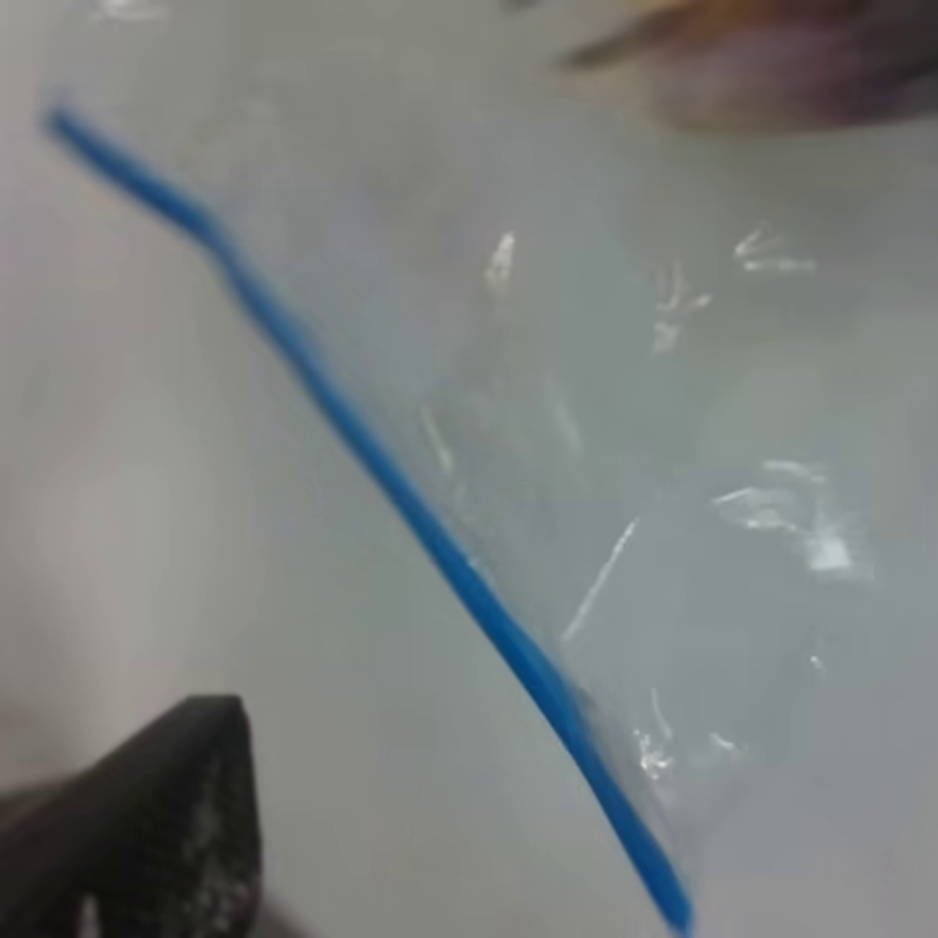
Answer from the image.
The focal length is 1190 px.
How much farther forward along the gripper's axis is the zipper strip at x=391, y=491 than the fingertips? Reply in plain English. Around 237 millimetres to go.
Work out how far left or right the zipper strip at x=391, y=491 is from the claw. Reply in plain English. It's 68 millimetres left.
